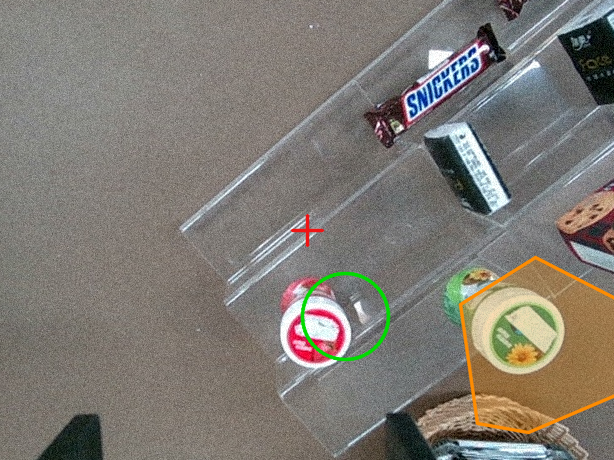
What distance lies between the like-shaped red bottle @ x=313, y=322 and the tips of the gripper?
about 22.3 cm

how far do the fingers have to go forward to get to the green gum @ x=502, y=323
about 15.7 cm

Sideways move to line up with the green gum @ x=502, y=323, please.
right: 15.5 cm

